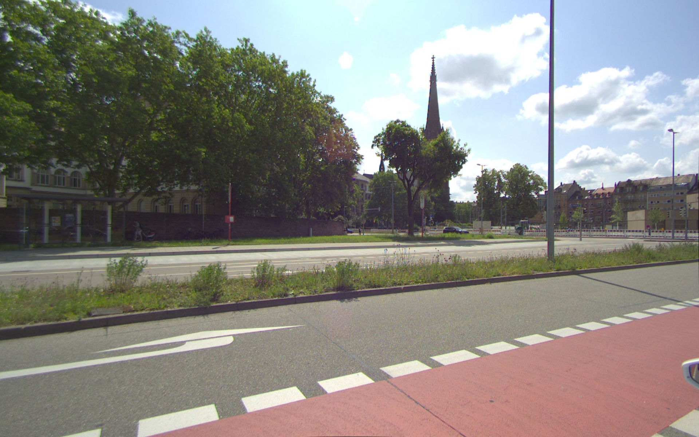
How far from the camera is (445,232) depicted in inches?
1356

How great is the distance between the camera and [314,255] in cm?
1654

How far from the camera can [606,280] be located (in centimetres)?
908

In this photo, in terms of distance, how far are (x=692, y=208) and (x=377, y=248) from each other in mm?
68654

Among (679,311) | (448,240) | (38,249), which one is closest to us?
(679,311)

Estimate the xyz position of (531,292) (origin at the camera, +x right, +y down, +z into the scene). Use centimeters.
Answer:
(371, 141, 742)

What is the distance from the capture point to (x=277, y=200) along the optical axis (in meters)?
38.6

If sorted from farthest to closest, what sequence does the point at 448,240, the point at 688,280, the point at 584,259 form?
the point at 448,240 → the point at 584,259 → the point at 688,280

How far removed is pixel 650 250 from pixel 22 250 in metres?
26.5

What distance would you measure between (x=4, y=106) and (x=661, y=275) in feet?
93.2

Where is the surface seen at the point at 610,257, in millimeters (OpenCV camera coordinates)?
(9005, 1226, 12510)

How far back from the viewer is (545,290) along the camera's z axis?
24.9 feet

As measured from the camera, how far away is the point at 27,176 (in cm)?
4870

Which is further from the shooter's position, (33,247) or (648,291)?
(33,247)

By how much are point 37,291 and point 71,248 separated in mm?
13797

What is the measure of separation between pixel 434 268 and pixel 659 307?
4217 mm

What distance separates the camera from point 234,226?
121ft

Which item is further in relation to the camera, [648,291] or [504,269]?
[504,269]

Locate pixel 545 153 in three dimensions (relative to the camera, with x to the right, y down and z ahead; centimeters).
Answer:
(660, -222, 1223)

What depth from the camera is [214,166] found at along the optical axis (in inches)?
1096

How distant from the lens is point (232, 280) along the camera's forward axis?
7.48 metres

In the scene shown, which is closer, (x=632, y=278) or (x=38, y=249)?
(x=632, y=278)

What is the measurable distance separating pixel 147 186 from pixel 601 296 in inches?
1457
